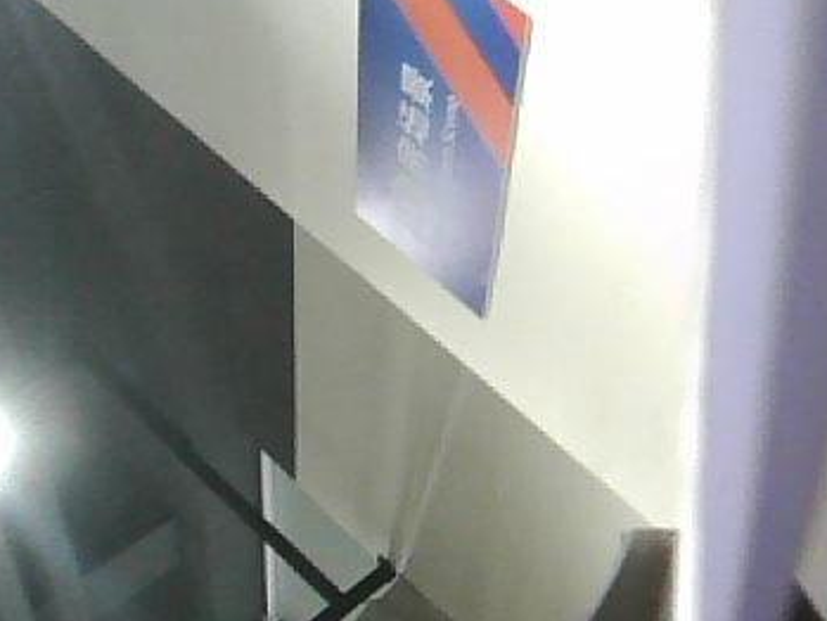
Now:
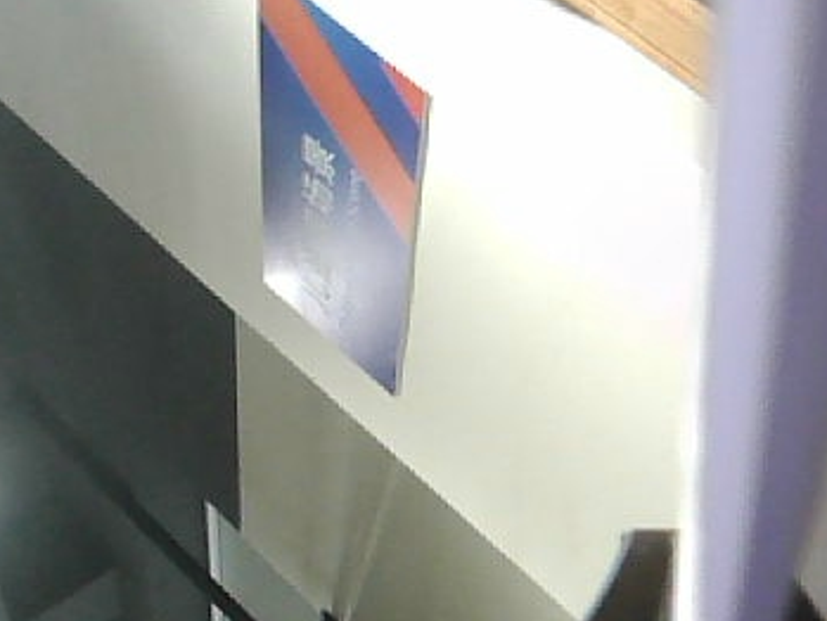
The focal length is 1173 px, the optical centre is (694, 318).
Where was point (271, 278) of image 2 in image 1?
[362, 205]
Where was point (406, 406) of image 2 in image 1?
[494, 327]
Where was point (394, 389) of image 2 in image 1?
[483, 312]
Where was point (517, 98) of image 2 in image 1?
[620, 16]
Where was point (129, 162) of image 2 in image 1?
[220, 100]
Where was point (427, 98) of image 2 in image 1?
[528, 20]
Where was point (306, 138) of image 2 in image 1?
[405, 67]
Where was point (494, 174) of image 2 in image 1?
[593, 93]
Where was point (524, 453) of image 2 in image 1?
[613, 369]
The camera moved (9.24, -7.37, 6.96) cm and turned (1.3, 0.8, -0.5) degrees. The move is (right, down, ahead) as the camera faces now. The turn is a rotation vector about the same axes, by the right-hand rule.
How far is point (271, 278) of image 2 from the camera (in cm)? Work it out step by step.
Same point in image 1: (362, 205)
Lens distortion: small
Corrected for the turn = (362, 205) rotated by (-1.3, -0.8, 0.5) degrees = (346, 228)
Shift in x = 346 - 271 = 75 px
Pixels from centre = 346 - 694 = -348 px
Depth = (focal length * move right - pixels from centre * move ahead) / shift = (1173 * 9.24 - (-348) * 6.96) / 75 = (10838.52 - (-2422.08)) / 75 = 13260.6 / 75 = 176.8 cm
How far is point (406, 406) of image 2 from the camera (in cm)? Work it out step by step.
Same point in image 1: (494, 327)
Lens distortion: small
Corrected for the turn = (494, 327) rotated by (-1.3, -0.8, 0.5) degrees = (477, 352)
Shift in x = 477 - 406 = 71 px
Pixels from centre = 477 - 694 = -217 px
Depth = (focal length * move right - pixels from centre * move ahead) / shift = (1173 * 9.24 - (-217) * 6.96) / 71 = (10838.52 - (-1510.32)) / 71 = 12348.84 / 71 = 173.9 cm
